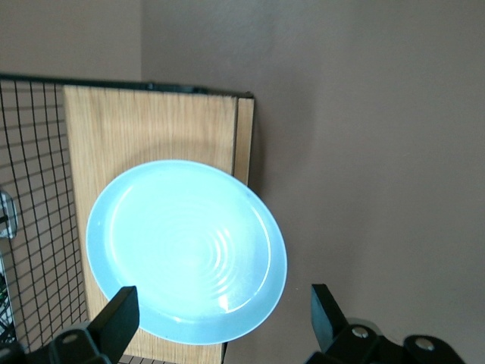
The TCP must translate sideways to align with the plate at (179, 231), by 4.8 centimetres left.
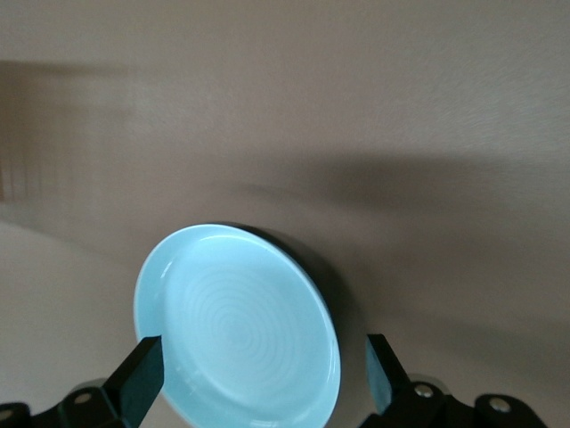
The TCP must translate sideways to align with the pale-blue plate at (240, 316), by 2.6 centimetres left.
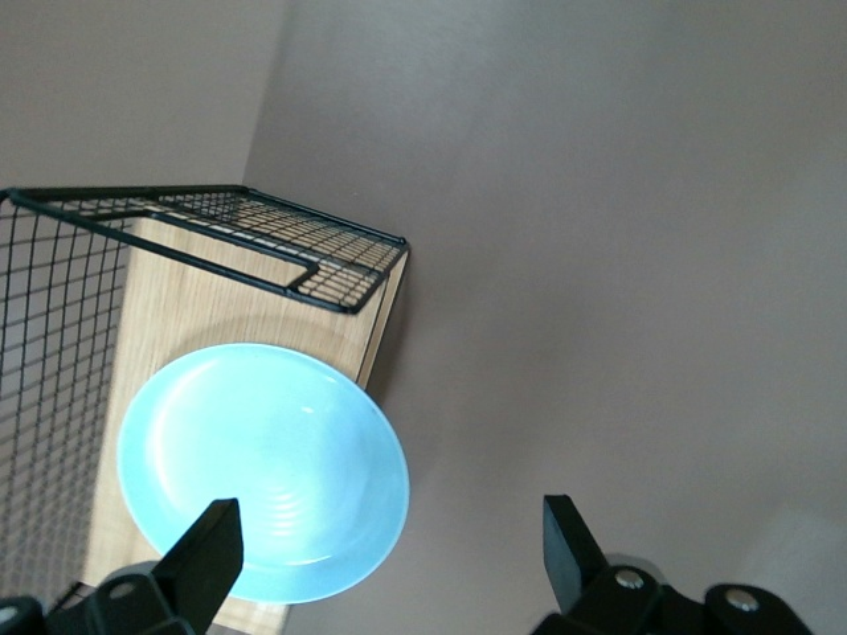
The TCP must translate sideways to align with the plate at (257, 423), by 9.4 centimetres left.
